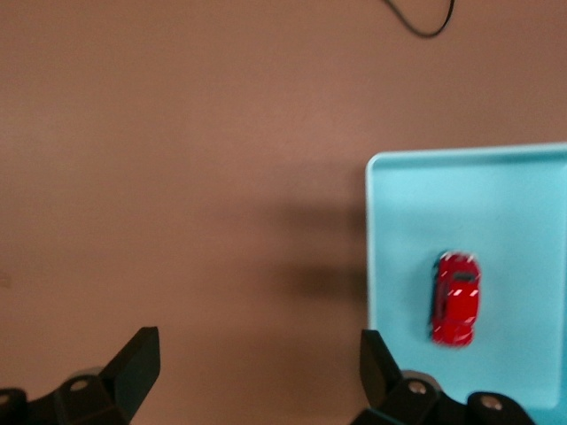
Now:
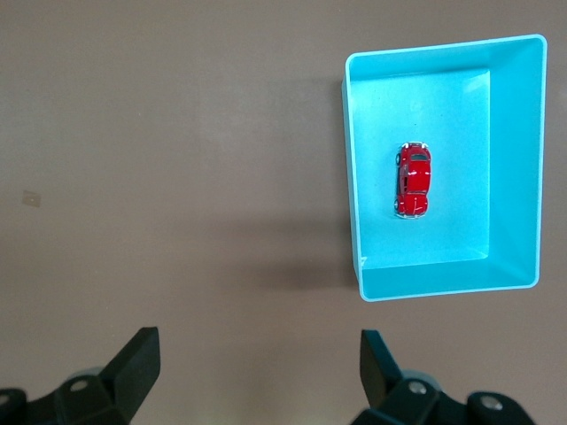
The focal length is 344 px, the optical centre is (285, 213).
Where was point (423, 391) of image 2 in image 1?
on the gripper
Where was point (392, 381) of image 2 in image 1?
on the gripper
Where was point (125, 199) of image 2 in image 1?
[101, 289]
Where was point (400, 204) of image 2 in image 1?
[435, 329]
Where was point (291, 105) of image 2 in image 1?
[300, 194]
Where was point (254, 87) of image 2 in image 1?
[256, 169]
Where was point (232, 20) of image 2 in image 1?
[233, 90]
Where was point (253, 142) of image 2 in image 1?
[252, 236]
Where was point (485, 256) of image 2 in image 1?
[553, 404]
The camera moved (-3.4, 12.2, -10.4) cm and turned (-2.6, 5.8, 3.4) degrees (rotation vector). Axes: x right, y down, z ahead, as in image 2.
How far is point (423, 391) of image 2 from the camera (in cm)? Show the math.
Match in image 1: it moves with the camera, so can't triangulate
Depth ≈ 10.2 cm
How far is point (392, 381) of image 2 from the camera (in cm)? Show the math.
Match in image 1: it moves with the camera, so can't triangulate
Depth ≈ 11.3 cm
